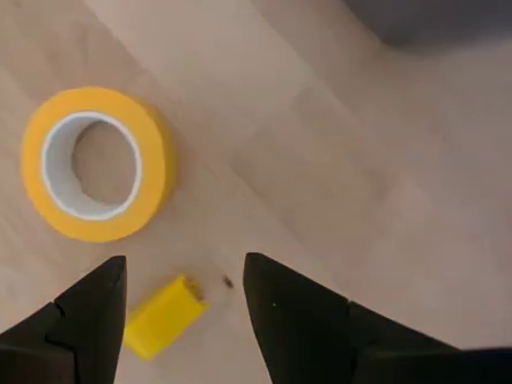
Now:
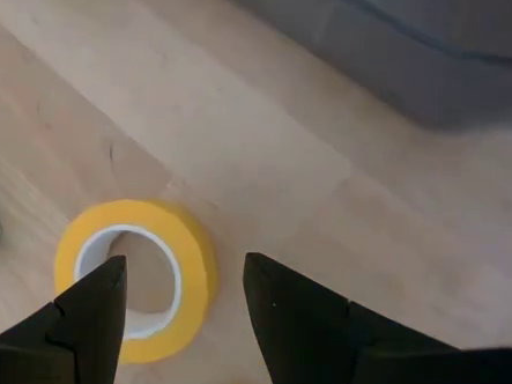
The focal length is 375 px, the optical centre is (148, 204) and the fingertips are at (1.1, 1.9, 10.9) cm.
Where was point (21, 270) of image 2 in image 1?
out of view
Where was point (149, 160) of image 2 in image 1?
[123, 51]
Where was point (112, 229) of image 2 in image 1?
[80, 115]
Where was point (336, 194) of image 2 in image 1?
[295, 101]
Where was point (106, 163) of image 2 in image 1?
[79, 51]
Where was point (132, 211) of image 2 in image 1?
[102, 99]
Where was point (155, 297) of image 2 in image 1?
[117, 186]
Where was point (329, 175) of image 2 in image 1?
[291, 82]
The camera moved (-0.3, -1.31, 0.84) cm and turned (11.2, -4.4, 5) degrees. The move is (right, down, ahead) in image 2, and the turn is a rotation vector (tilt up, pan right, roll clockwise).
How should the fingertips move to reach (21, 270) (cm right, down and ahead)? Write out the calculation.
Match in image 1: out of view, so can't triangulate
Depth by eye ≈ 18.5 cm
Right of the camera = (x − centre x) × depth / focal length = (21 − 148) × 18.5 / 375 = -6.3 cm
Down from the camera = (y − centre y) × depth / focal length = (270 − 204) × 18.5 / 375 = 3.3 cm
Offset = (right, down, depth) − fingertips = (-6.3, 3.3, 18.5) − (1.1, 1.9, 10.9) = (-7.4, 1.4, 7.6) cm
Would closing now pinch that exact spot? no
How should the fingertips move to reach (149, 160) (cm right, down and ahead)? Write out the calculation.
Match in image 1: (123, 51)
Lens distortion: small
Without the rotation = (123, 51) rotated by (-11.2, 4.4, -5) degrees = (143, 133)
Disparity in y = 133 − 160 = -27 px
Pixels from centre = 133 − 204 = -71 px
Depth = (focal length × move down − pixels from centre × move ahead) / disparity = (375 × (-1.31) − (-71) × 0.84) / (-27) = (-491.25 − (-59.64)) / (-27) = -431.61 / (-27) = 16.0 cm
Right of the camera = (x − centre x) × depth / focal length = (149 − 148) × 16.0 / 375 = 0.0 cm
Down from the camera = (y − centre y) × depth / focal length = (160 − 204) × 16.0 / 375 = -1.9 cm
Offset = (right, down, depth) − fingertips = (0.0, -1.9, 16.0) − (1.1, 1.9, 10.9) = (-1.1, -3.8, 5.1) cm
Would closing now pinch that exact spot? no
